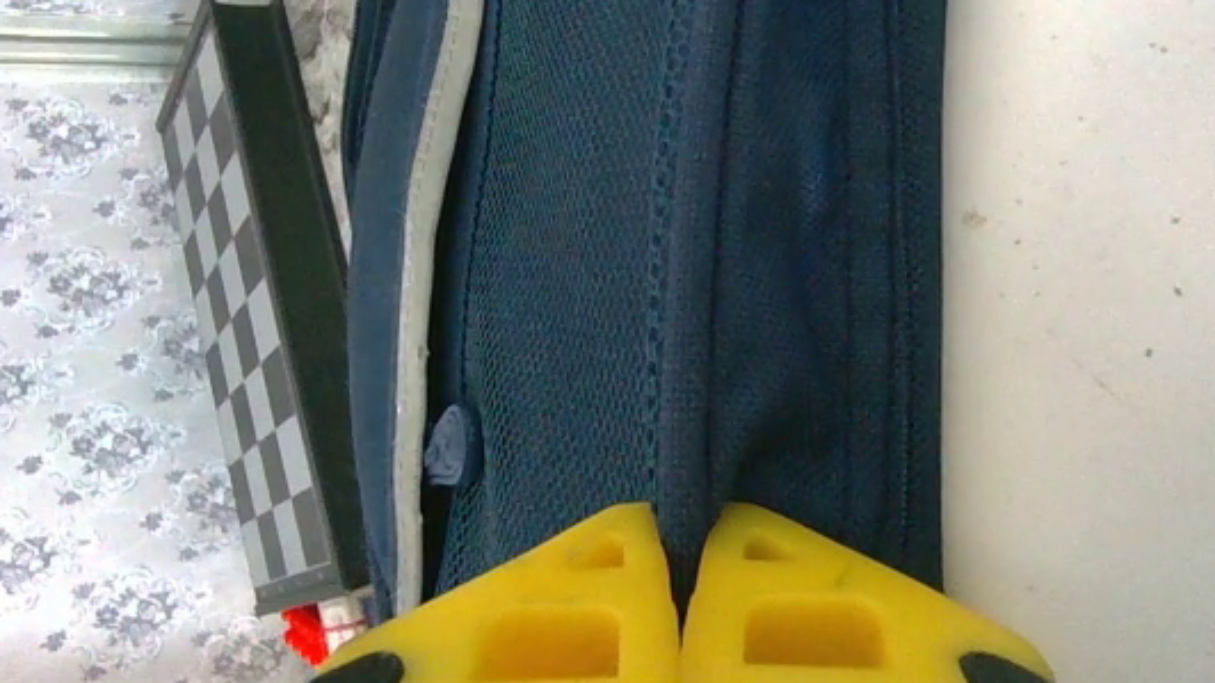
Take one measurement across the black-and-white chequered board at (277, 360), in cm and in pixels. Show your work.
Actual size ≈ 34.8 cm
Edges: (212, 2), (321, 597)
Apparent size = √((321 - 212)² + (597 - 2)²) = 605 px
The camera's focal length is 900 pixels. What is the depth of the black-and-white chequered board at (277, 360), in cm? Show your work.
Distance from the camera = focal length × actual size / apparent size = 900 × 34.8 / 605 = 51.8 cm
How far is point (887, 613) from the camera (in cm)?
6.9
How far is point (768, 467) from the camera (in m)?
0.09
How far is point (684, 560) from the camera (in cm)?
7.9
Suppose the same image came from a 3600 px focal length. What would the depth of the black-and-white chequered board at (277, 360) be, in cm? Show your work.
Distance from the camera = focal length × actual size / apparent size = 3600 × 34.8 / 605 = 207.1 cm
